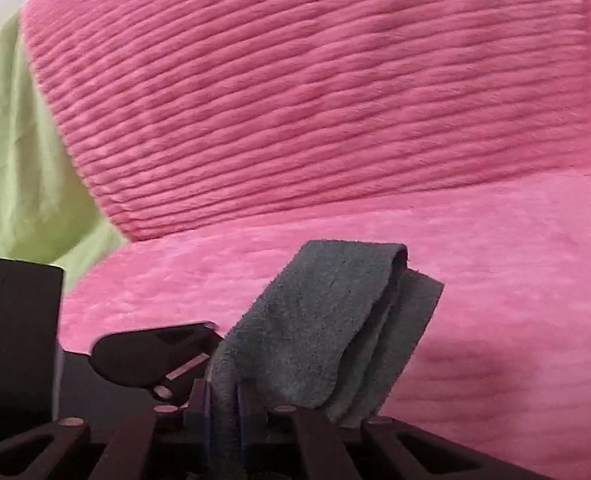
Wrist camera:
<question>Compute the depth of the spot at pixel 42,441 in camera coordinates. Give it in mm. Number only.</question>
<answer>67</answer>
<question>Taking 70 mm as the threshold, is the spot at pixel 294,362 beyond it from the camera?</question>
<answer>yep</answer>
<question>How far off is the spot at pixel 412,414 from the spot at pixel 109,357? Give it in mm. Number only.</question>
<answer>179</answer>
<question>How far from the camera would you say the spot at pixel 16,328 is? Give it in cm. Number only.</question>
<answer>12.7</answer>
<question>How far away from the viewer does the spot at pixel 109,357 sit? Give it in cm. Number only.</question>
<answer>22.6</answer>
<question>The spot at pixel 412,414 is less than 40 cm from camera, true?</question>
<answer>yep</answer>
